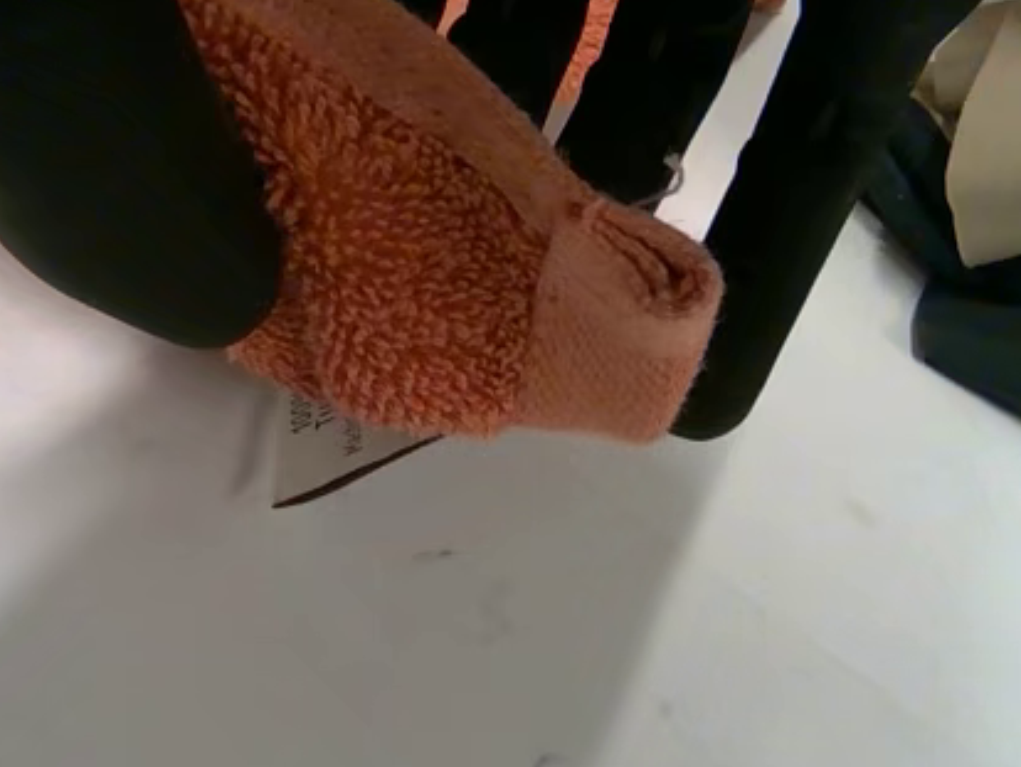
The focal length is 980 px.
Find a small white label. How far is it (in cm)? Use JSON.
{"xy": [341, 450], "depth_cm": 15.6}
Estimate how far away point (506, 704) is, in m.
0.136
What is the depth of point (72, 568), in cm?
12.7
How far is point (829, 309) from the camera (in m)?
0.241
